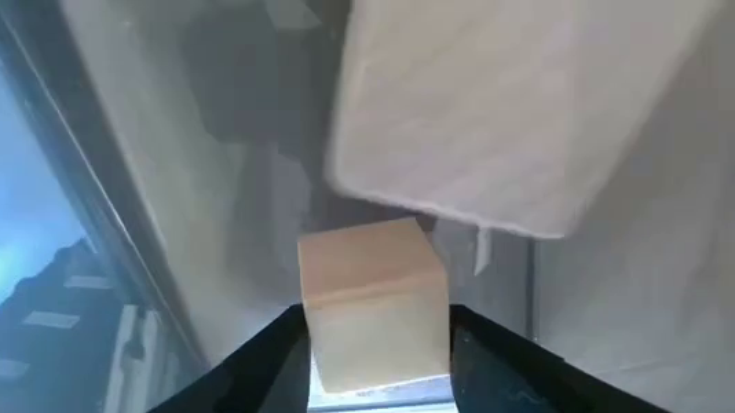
Q1. how much left or right till im lined up with the tan cube
[inches]
A1. 0.2 left

Q2. In the camera's picture, would you move the gripper up or down to point at the tan cube?
A2. up

